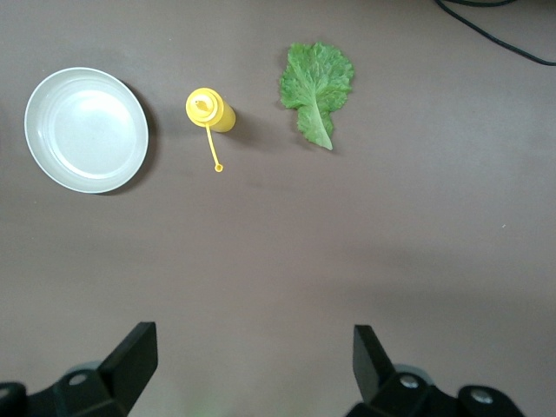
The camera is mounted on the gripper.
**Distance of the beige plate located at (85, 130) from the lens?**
55.8 cm

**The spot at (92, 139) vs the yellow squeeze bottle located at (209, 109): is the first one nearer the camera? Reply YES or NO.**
NO

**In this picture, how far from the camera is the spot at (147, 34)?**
53.7 cm

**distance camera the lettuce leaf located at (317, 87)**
53.3 cm

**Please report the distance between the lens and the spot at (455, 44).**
53.9 cm

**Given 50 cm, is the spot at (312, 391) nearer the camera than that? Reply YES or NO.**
NO

